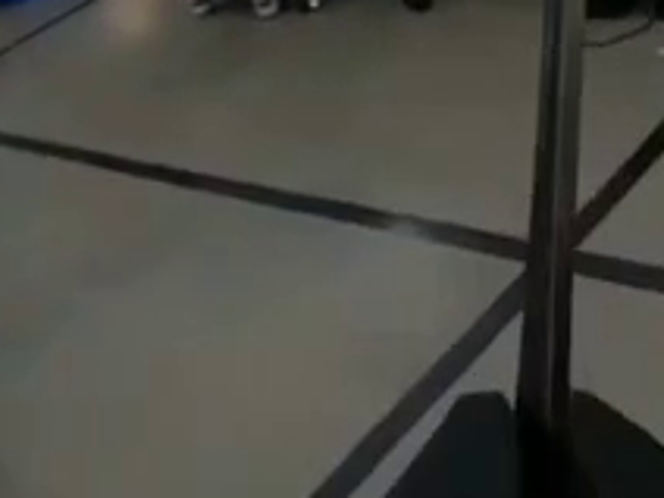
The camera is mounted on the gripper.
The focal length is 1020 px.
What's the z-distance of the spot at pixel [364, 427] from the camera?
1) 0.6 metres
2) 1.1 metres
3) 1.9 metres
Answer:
3)
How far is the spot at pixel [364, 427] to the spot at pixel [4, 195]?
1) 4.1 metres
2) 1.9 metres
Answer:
2)
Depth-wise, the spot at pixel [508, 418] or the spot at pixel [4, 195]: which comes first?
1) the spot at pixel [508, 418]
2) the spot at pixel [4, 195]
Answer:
1)
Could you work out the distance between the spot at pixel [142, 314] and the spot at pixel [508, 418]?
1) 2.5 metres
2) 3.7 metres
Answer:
1)
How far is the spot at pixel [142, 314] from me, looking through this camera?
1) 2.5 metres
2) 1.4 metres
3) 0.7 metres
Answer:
1)
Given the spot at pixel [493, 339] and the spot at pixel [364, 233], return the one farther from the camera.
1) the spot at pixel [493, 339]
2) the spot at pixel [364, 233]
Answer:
2)
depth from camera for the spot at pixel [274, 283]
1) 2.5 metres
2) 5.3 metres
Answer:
1)
